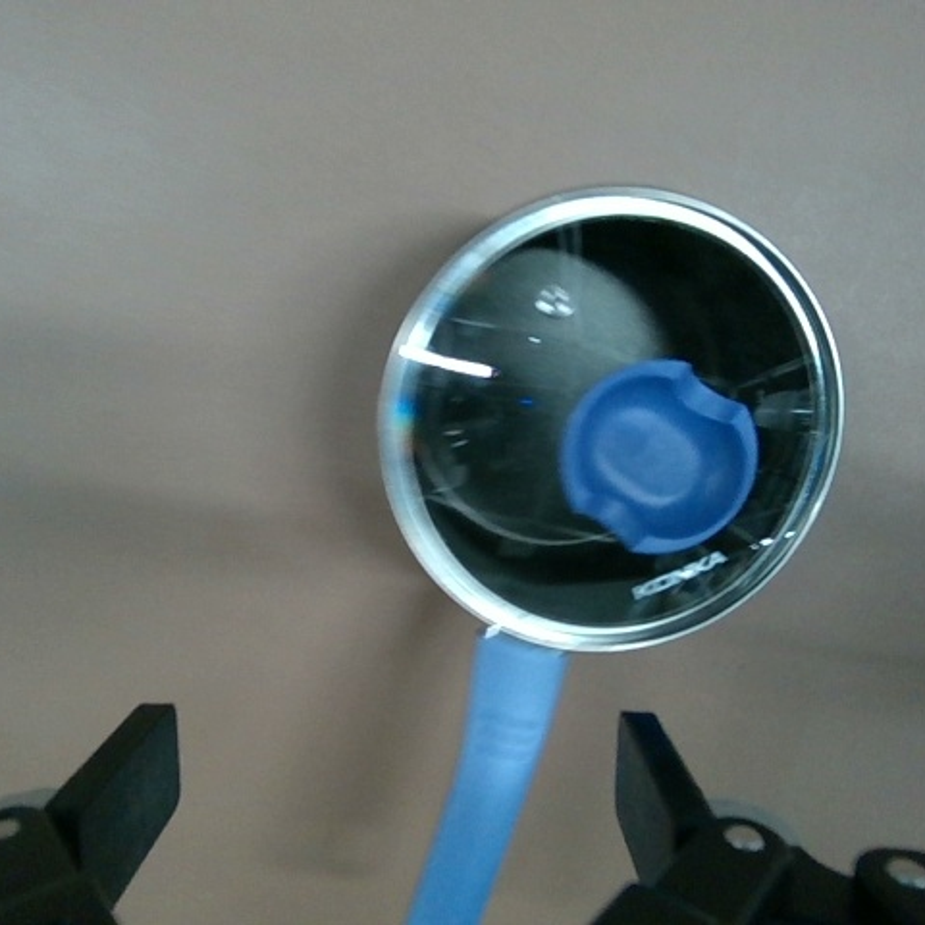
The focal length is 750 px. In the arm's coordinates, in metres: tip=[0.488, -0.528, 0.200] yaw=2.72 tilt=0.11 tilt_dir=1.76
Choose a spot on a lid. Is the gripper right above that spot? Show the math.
Lid: at (613, 399)
Going straight down, the gripper lands at: (396, 522)
Offset right in the picture ~ 0.070 m
Offset up in the picture ~ 0.069 m
Picture right, in the arm's axes = (cos(yaw), sin(yaw)) = (cos(2.72), sin(2.72)) = (-0.912, 0.409)
Picture up, in the arm's axes = (-sin(yaw), cos(yaw)) = (-0.409, -0.912)
Move = offset right * picture right + offset up * picture up = 0.070 * (-0.912, 0.409) + 0.069 * (-0.409, -0.912) = (-0.092, -0.034) m
Target = tip + move = (0.488, -0.528) + (-0.092, -0.034) = (0.396, -0.562) m
Distance to move = sqrt((-0.092)**2 + (-0.034)**2) = 0.098 m
Lined up (within 0.02 m)? 0.098 >= 0.02, so no
